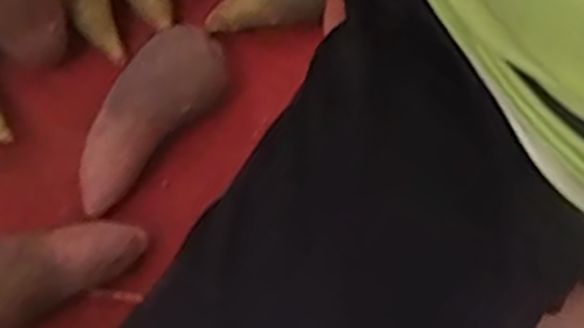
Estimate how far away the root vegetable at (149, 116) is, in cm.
78.0
